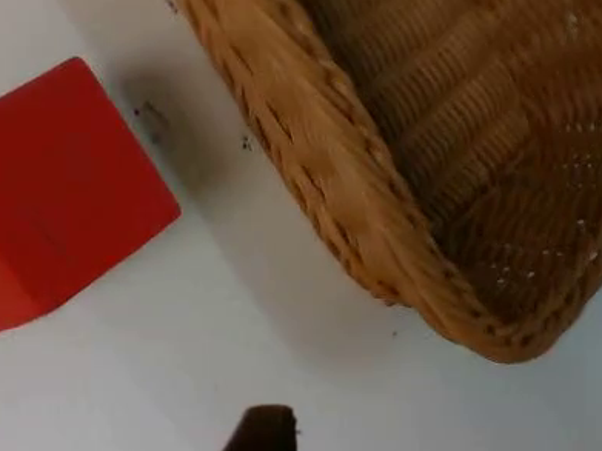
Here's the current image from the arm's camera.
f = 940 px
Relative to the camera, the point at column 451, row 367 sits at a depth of 380 millimetres.
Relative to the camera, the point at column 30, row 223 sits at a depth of 229 millimetres.
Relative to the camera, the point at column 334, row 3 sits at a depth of 381 millimetres.
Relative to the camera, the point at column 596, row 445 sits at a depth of 425 millimetres.
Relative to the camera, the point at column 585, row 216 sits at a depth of 361 millimetres.
